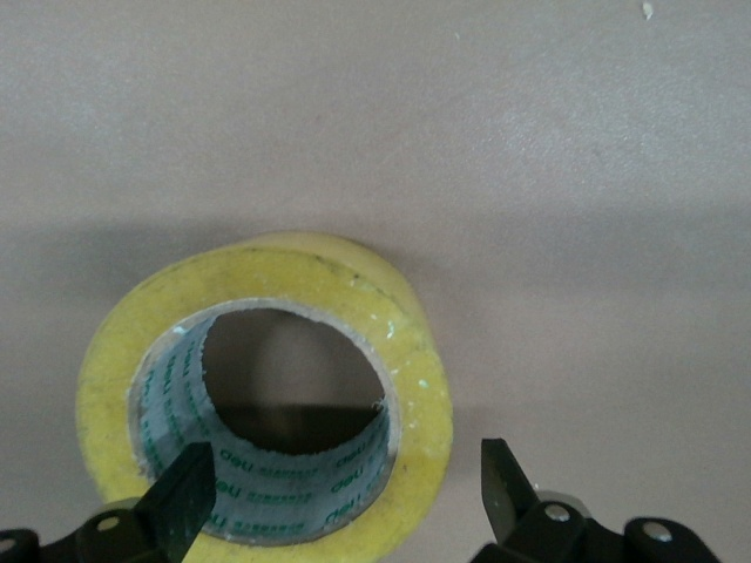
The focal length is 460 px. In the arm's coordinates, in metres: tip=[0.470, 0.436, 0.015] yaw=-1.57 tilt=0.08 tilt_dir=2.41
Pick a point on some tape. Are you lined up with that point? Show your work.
Tape: pixel (345, 503)
Going straight down, the gripper lands at: (348, 448)
Offset right in the picture ≈ 0.001 m
Offset up in the picture ≈ -0.005 m
Picture right, in the arm's axes = (cos(yaw), sin(yaw)) = (cos(-1.57), sin(-1.57)) = (0.001, -1.000)
Picture up, in the arm's axes = (-sin(yaw), cos(yaw)) = (1.000, 0.001)
Move = offset right × picture right + offset up × picture up = 0.001 × (0.001, -1.000) + (-0.005) × (1.000, 0.001) = (-0.005, -0.001) m
Target = tip + move = (0.470, 0.436) + (-0.005, -0.001) = (0.465, 0.435) m
Length of the move = √((-0.005)² + (-0.001)²) = 0.005 m
Lined up (within 0.02 m)? 0.005 < 0.02, so yes
